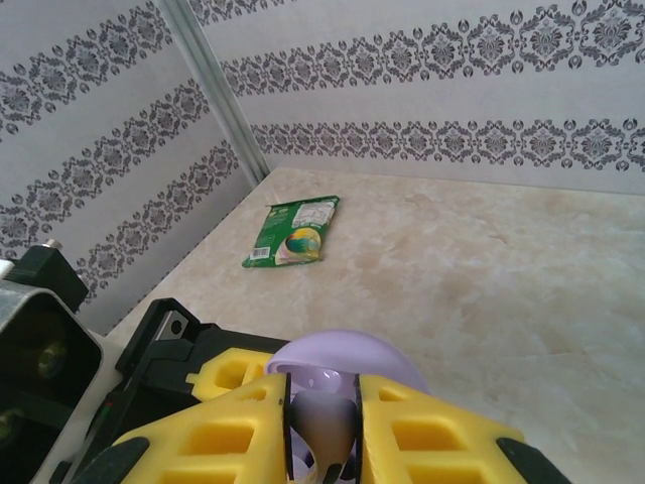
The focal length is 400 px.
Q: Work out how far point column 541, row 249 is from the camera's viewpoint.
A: 48.6 cm or so.
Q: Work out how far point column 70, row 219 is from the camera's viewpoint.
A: 62.6 cm or so.
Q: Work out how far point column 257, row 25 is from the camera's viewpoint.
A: 64.4 cm or so.
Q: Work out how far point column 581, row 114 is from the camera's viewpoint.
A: 47.2 cm or so.
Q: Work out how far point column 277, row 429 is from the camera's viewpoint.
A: 6.7 cm or so.
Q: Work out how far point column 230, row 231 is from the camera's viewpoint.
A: 75.2 cm or so.
